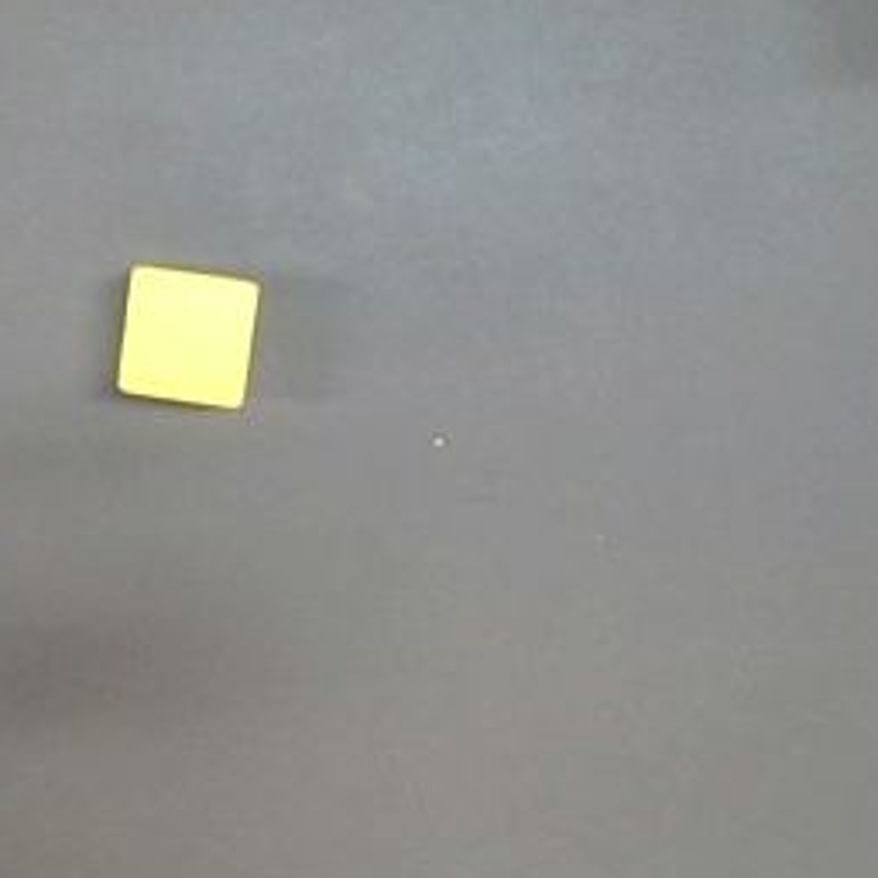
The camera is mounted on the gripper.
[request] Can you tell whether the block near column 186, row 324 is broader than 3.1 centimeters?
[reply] Yep
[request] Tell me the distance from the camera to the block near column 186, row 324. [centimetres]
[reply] 51
